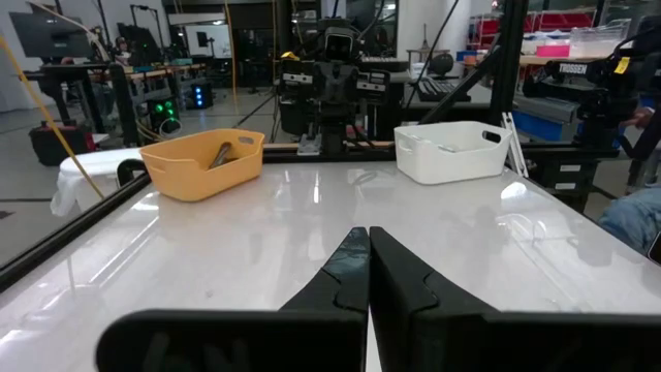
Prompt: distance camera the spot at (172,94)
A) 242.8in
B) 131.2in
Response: B

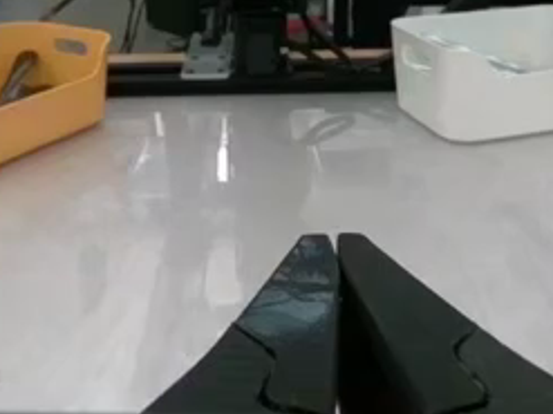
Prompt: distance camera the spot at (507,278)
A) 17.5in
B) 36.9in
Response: A

